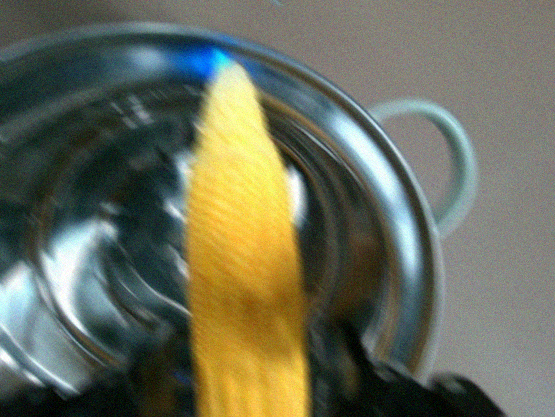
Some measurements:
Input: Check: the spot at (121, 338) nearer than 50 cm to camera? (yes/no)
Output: yes
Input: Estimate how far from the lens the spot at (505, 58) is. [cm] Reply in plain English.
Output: Close to 27.7 cm.
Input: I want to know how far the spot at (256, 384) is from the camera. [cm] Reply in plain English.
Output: The depth is 14.6 cm.
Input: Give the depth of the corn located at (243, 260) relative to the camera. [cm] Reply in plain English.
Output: I'd estimate 13.8 cm.
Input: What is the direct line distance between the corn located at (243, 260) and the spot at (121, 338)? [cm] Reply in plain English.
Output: Straight line: 14.7 cm.
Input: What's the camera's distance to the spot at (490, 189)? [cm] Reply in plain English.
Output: It's roughly 30.2 cm from the lens.
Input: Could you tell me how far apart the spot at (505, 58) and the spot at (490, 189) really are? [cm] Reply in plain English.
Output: About 11.1 cm, straight-line.
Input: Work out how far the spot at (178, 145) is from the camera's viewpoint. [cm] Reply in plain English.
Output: Looks like 21.8 cm.
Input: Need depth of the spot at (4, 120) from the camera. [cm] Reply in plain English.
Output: 13.7 cm.
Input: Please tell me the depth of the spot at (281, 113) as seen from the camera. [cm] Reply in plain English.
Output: It's 14.1 cm away.
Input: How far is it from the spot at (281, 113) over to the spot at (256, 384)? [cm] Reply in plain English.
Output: About 11.7 cm.
